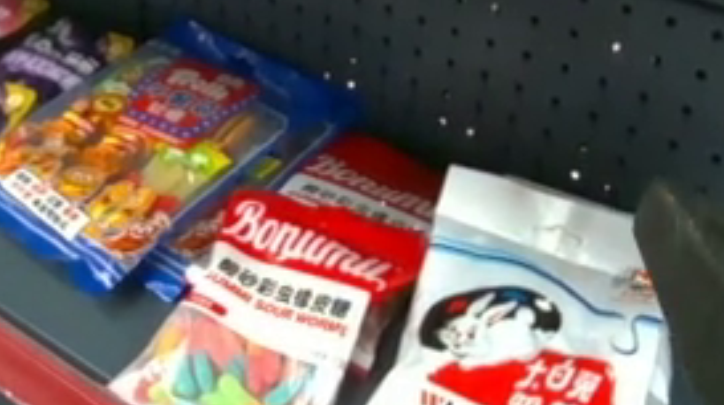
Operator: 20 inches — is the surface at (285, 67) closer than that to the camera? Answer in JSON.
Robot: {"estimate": false}
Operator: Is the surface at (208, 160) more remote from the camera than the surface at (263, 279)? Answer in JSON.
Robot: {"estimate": true}
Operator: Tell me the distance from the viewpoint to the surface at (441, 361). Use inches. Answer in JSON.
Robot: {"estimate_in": 18.0}
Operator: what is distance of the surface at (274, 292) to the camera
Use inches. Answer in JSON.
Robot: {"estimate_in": 19.3}
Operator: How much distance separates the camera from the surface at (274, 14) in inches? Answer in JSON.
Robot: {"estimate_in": 25.8}
